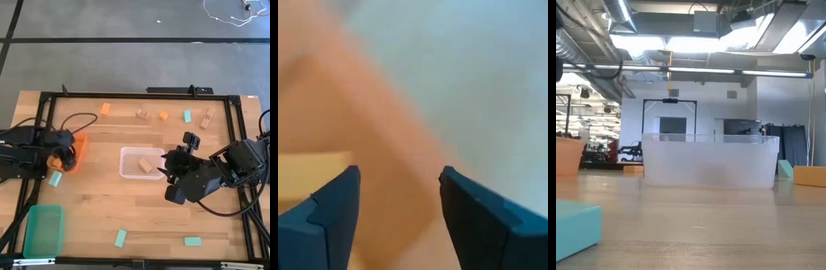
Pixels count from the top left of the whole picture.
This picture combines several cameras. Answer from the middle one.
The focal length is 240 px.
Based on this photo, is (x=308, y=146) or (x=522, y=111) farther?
(x=522, y=111)

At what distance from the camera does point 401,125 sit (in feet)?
0.614

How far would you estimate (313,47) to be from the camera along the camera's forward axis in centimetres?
17.3

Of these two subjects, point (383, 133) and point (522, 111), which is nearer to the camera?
point (383, 133)

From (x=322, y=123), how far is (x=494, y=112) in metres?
0.138

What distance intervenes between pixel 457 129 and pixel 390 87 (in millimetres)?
62

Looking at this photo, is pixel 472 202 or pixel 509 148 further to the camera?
pixel 509 148

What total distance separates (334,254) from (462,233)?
4.3 centimetres

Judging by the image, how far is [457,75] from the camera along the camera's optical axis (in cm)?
20.4

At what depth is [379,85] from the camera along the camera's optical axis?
0.185 meters

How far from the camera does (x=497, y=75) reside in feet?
0.706

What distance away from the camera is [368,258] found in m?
0.172

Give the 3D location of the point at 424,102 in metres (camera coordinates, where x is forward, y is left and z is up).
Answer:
(0.194, -0.008, 0.026)

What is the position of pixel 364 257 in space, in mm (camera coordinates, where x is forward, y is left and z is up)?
(171, 35, -89)

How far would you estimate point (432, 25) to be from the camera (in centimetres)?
20.2

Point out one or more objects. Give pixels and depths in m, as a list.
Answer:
- orange bin [284,150]: 0.161 m

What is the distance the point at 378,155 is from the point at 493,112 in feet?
0.335

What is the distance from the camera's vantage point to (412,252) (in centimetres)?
18.2
